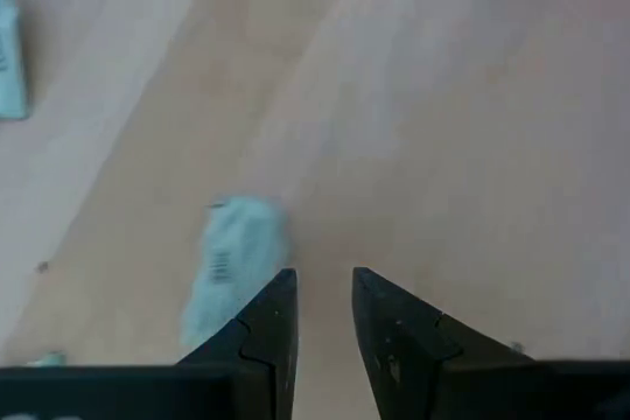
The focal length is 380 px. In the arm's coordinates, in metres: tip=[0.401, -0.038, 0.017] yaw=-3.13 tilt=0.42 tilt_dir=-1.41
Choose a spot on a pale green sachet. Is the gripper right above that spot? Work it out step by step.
Pale green sachet: at (237, 263)
Where the gripper would land: (320, 271)
Offset right in the picture ≈ -0.029 m
Offset up in the picture ≈ 0.003 m
Picture right, in the arm's axes = (cos(yaw), sin(yaw)) = (cos(-3.13), sin(-3.13)) = (-1.000, -0.012)
Picture up, in the arm's axes = (-sin(yaw), cos(yaw)) = (0.012, -1.000)
Move = offset right × picture right + offset up × picture up = -0.029 × (-1.000, -0.012) + 0.003 × (0.012, -1.000) = (0.029, -0.003) m
Target = tip + move = (0.401, -0.038) + (0.029, -0.003) = (0.430, -0.041) m
Distance to move = √(0.029² + (-0.003)²) = 0.029 m
Lined up (within 0.02 m)? 0.029 ≥ 0.02, so no
